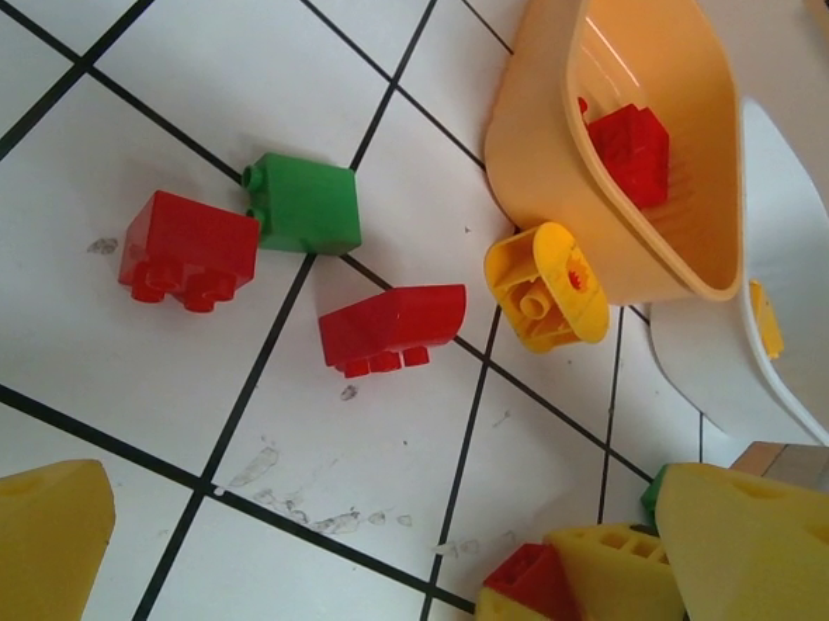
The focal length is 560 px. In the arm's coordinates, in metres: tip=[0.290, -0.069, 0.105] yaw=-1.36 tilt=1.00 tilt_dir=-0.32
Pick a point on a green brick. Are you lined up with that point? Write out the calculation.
Green brick: pixel (302, 205)
Going straight down, the gripper lands at: (182, 490)
Gap right in the image ≈ 0.026 m
Gap up in the image ≈ 0.097 m
Image right, in the arm's axes = (cos(yaw), sin(yaw)) = (cos(-1.36), sin(-1.36)) = (0.209, -0.978)
Image up, in the arm's axes = (-sin(yaw), cos(yaw)) = (0.978, 0.209)
Move = gap right · image right + gap up · image up = 0.026 · (0.209, -0.978) + 0.097 · (0.978, 0.209) = (0.100, -0.005) m
Target = tip + move = (0.290, -0.069) + (0.100, -0.005) = (0.390, -0.074) m
Distance to move = √(0.100² + (-0.005)²) = 0.100 m
Lined up (within 0.02 m)? 0.100 ≥ 0.02, so no
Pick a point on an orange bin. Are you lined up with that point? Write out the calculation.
Orange bin: pixel (614, 34)
Going straight down, the gripper lands at: (182, 490)
Gap right in the image ≈ 0.273 m
Gap up in the image ≈ 0.318 m
Image right, in the arm's axes = (cos(yaw), sin(yaw)) = (cos(-1.36), sin(-1.36)) = (0.209, -0.978)
Image up, in the arm's axes = (-sin(yaw), cos(yaw)) = (0.978, 0.209)
Move = gap right · image right + gap up · image up = 0.273 · (0.209, -0.978) + 0.318 · (0.978, 0.209) = (0.368, -0.201) m
Target = tip + move = (0.290, -0.069) + (0.368, -0.201) = (0.658, -0.270) m
Distance to move = √(0.368² + (-0.201)²) = 0.419 m
Lined up (within 0.02 m)? 0.419 ≥ 0.02, so no
